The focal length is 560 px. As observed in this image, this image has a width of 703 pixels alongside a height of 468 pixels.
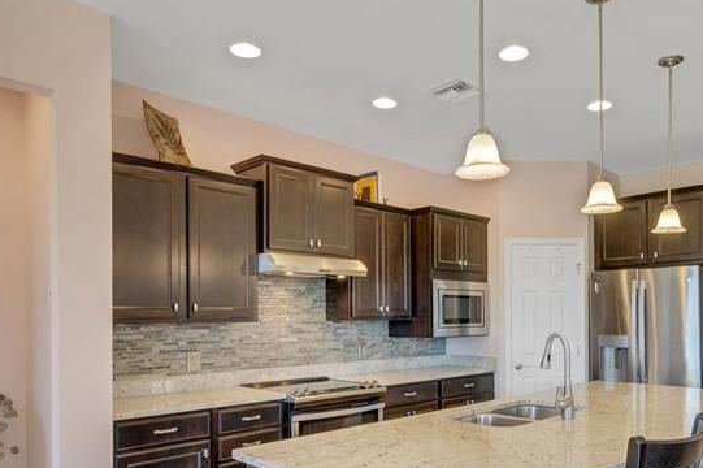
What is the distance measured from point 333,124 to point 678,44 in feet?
7.74

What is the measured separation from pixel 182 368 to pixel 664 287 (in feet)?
12.6

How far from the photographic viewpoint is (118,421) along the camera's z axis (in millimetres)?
2779

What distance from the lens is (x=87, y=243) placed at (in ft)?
8.88

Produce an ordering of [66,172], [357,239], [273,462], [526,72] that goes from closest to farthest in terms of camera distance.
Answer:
[273,462]
[66,172]
[526,72]
[357,239]

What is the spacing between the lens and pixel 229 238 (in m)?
3.62

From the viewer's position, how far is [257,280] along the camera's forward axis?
3903 millimetres

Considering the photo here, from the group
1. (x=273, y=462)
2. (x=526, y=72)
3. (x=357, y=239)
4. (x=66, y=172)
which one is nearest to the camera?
(x=273, y=462)

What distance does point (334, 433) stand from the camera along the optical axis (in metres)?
2.15

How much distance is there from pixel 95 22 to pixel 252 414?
2.11 meters

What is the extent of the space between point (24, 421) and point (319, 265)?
6.53ft

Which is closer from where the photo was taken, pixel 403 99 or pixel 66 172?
pixel 66 172

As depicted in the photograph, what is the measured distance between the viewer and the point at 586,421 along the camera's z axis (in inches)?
85.9

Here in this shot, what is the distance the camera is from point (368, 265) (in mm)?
4410

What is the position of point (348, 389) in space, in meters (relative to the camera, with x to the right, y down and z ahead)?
(0.00, 1.06, 3.69)

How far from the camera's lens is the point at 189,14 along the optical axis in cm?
294

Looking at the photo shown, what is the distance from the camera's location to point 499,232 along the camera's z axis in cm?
527

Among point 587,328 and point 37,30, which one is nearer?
point 37,30

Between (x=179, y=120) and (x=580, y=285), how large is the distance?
3568 mm

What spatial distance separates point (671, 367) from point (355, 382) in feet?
8.72

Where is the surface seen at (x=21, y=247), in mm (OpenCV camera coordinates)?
(-1913, 115, 3573)

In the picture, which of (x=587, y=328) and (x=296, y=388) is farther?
(x=587, y=328)

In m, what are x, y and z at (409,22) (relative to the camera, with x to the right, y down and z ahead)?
(0.31, -1.01, 2.89)
